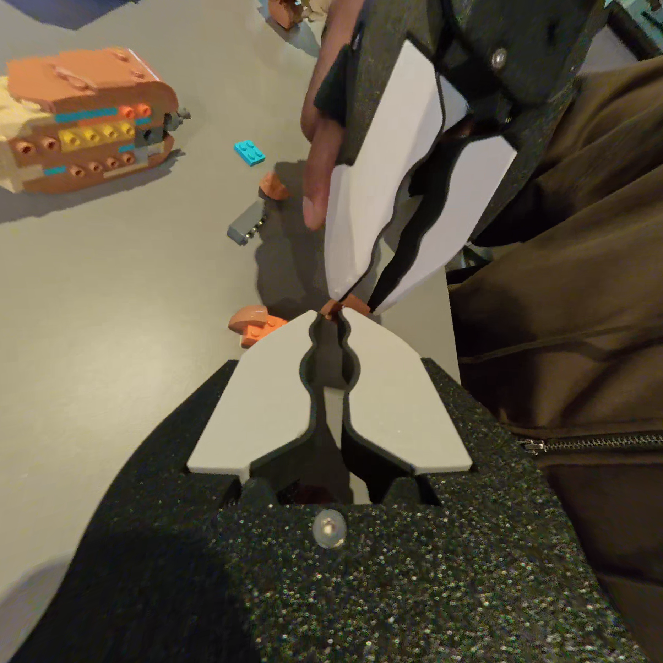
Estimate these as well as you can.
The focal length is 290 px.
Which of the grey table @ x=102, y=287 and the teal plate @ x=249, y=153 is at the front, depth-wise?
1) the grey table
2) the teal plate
1) the grey table
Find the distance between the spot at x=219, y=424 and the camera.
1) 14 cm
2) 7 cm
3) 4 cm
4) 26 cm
2) 7 cm
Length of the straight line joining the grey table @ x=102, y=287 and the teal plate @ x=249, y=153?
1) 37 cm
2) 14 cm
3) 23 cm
2) 14 cm
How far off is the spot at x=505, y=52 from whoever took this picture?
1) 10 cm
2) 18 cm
1) 10 cm
